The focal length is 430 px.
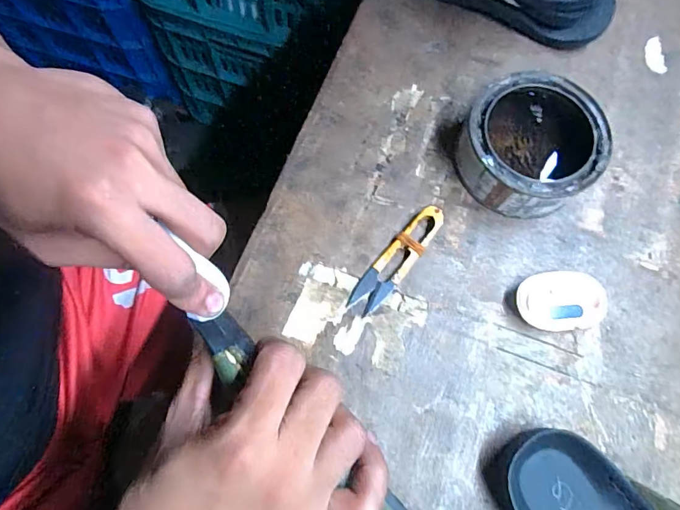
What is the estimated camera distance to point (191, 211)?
0.670 ft

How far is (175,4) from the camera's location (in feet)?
2.09

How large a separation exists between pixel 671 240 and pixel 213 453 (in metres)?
0.37

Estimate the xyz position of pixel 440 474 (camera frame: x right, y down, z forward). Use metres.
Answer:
(0.068, 0.148, 0.291)

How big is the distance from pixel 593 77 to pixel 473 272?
0.22 metres

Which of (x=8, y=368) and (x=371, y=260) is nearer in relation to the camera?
(x=371, y=260)

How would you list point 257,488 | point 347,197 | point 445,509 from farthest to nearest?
point 347,197 > point 445,509 > point 257,488

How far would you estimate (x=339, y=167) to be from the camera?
0.36m

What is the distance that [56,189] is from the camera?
0.17m

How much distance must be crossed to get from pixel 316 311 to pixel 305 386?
0.12 metres

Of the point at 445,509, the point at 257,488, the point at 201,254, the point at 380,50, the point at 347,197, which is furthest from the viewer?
the point at 380,50

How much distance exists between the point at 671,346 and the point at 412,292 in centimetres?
19.5

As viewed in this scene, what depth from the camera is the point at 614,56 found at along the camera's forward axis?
0.40 meters

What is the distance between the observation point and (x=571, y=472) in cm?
28.3

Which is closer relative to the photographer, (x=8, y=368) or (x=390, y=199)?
(x=390, y=199)

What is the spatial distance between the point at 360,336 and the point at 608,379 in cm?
18.2

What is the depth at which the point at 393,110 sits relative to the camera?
374 millimetres

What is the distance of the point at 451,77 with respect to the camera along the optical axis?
0.39m

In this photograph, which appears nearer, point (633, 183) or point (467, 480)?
point (467, 480)

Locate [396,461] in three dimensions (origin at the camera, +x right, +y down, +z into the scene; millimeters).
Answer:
(39, 140, 293)

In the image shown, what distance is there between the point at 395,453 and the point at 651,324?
216 millimetres

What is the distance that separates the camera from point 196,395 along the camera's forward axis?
217 millimetres

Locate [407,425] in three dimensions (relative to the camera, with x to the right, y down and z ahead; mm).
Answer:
(47, 119, 301)
